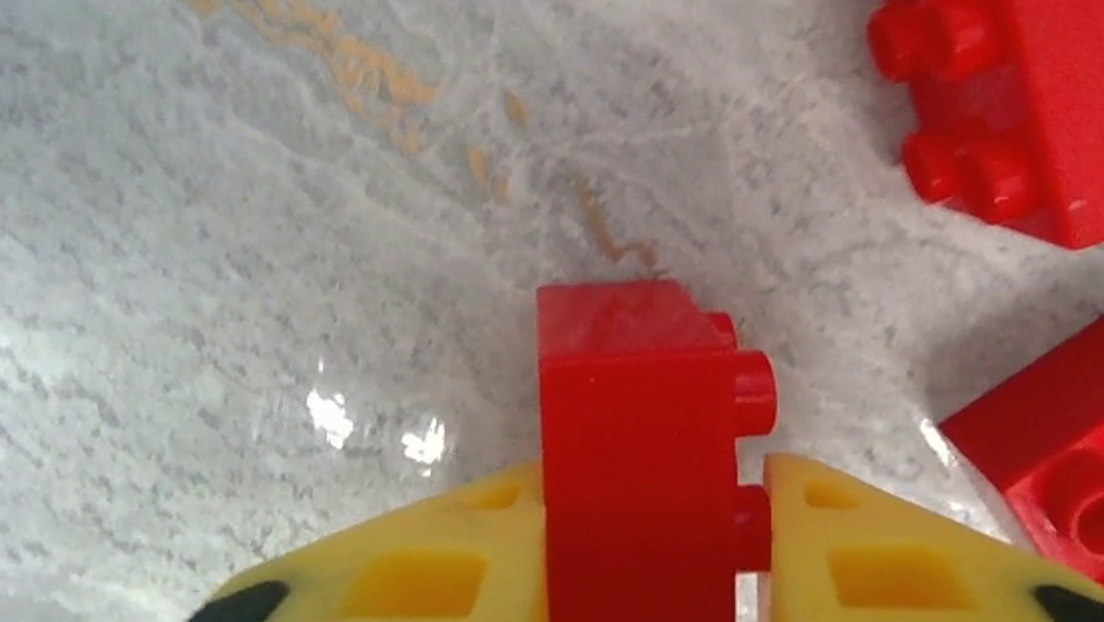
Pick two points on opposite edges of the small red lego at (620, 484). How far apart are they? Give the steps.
Physical span ≈ 1.9 cm
Edge pixels: (545, 484), (740, 484)
Apparent span = 740 - 545 = 195 px
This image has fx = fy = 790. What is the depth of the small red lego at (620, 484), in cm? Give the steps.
Depth = focal length × physical span / apparent span = 790 × 1.9 / 195 = 7.7 cm
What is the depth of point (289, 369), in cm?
10.7
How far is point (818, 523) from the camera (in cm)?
7.3
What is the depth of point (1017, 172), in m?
0.08
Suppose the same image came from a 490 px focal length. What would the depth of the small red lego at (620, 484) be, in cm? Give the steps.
Depth = focal length × physical span / apparent span = 490 × 1.9 / 195 = 4.8 cm
